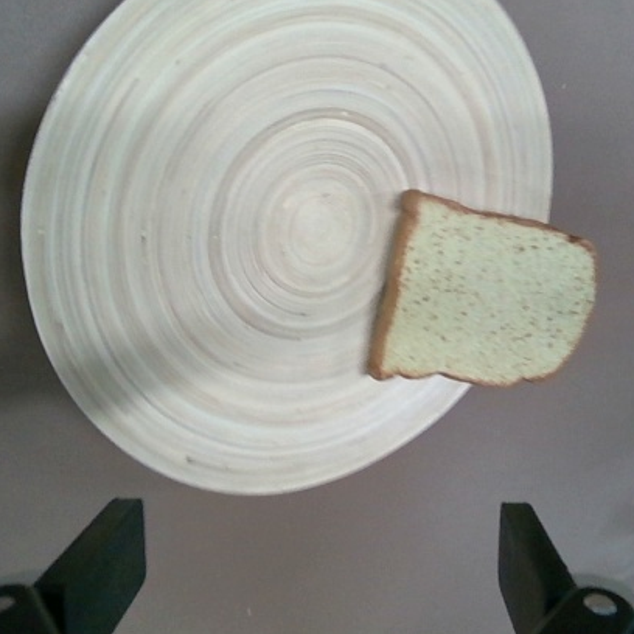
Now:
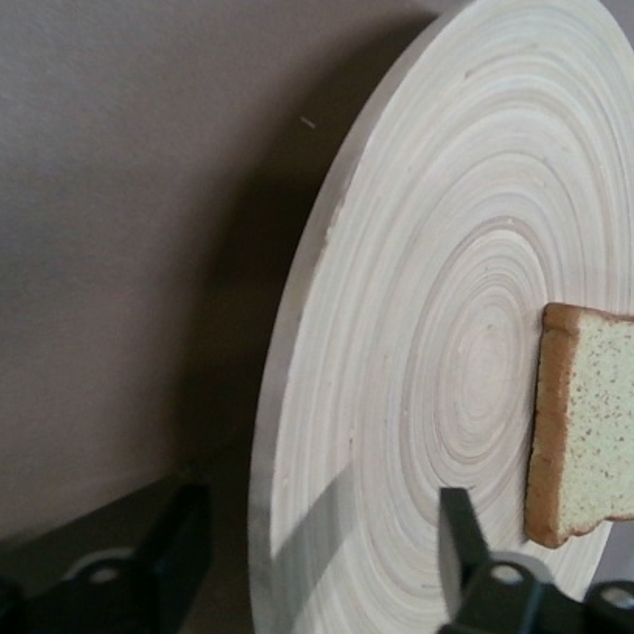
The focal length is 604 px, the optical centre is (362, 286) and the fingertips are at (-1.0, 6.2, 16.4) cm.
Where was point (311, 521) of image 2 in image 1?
[88, 270]
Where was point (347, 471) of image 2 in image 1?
[140, 256]
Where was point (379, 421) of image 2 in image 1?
[181, 235]
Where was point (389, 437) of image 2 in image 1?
[194, 249]
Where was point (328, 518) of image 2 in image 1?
[113, 277]
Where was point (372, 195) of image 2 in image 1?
[123, 76]
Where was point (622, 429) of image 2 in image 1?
[465, 305]
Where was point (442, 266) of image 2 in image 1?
[252, 138]
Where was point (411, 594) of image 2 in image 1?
[219, 363]
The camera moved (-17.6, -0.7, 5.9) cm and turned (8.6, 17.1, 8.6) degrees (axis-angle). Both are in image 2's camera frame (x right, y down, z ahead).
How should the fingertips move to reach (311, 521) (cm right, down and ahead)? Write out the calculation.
In image 1: (88, 270)
Lens distortion: small
Corrected for the turn = (88, 270) rotated by (-8.6, -17.1, -8.6) degrees = (-170, 435)
Disparity in x = -170 - 311 = -481 px
Pixels from centre = -170 - 362 = -532 px
Depth = (focal length · move right - pixels from centre · move ahead) / disparity = (604 · (-17.6) - (-532) · 5.9) / (-481) = (-10630.4 - (-3138.8)) / (-481) = -7491.6 / (-481) = 15.6 cm
Right of the camera = (x - centre x) · depth / focal length = (311 - 362) · 15.6 / 604 = -1.3 cm
Down from the camera = (y - centre y) · depth / focal length = (521 - 286) · 15.6 / 604 = 6.1 cm
From the fingertips = (right, down, depth) - fingertips = (-1.3, 6.1, 15.6) - (-1.0, 6.2, 16.4) = (-0.3, -0.1, -0.8) cm
Between the fingers? yes
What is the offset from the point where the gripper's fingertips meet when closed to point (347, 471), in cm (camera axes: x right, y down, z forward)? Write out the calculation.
In image 1: (140, 256)
Lens distortion: small
Corrected for the turn = (140, 256) rotated by (-8.6, -17.1, -8.6) degrees = (-96, 406)
Disparity in x = -96 - 347 = -443 px
Pixels from centre = -96 - 362 = -458 px
Depth = (focal length · move right - pixels from centre · move ahead) / disparity = (604 · (-17.6) - (-458) · 5.9) / (-443) = (-10630.4 - (-2702.2)) / (-443) = -7928.2 / (-443) = 17.9 cm
Right of the camera = (x - centre x) · depth / focal length = (347 - 362) · 17.9 / 604 = -0.4 cm
Down from the camera = (y - centre y) · depth / focal length = (471 - 286) · 17.9 / 604 = 5.5 cm
From the fingertips = (right, down, depth) - fingertips = (-0.4, 5.5, 17.9) - (-1.0, 6.2, 16.4) = (0.6, -0.7, 1.5) cm
Between the fingers? maybe
